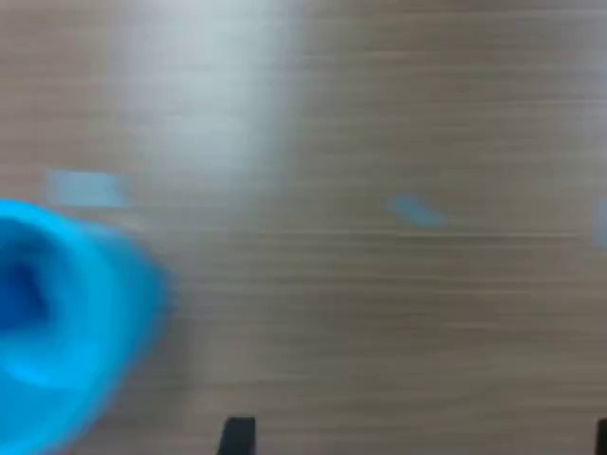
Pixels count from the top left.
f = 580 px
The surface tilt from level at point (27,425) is 87 degrees.
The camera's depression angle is 87 degrees.
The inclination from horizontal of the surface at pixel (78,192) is 0 degrees.
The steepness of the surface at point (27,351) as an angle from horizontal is 13 degrees.
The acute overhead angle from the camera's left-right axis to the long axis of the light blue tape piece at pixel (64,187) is 4 degrees.
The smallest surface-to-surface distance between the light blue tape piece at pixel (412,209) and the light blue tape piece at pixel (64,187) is 128 mm.
